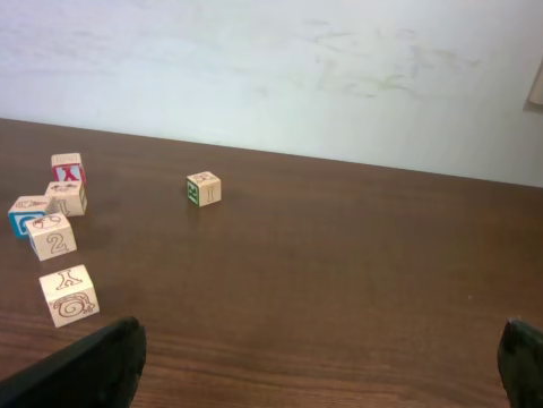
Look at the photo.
Going by the picture, should the lettered cube at pixel (68, 288) be shifted right or left to make it less off-centre? Answer: right
If the camera had to face away from the pale block at pixel (53, 243), which way would it rotate, right or left? Answer: right
